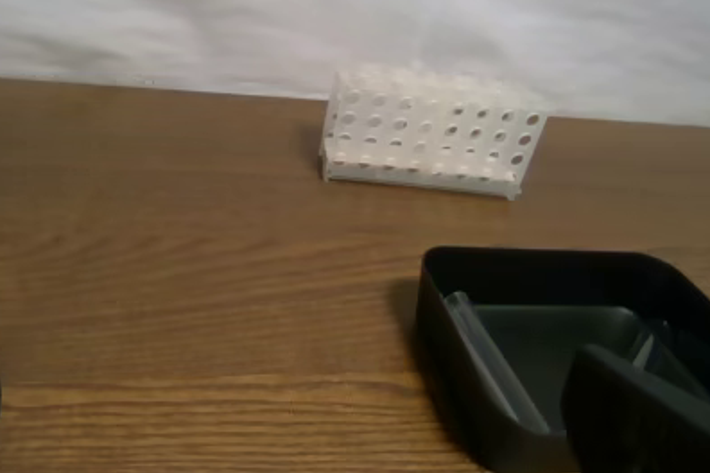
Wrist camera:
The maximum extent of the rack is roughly 18.5 centimetres.
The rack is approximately 9.8 centimetres in width.
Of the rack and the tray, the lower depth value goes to the tray.
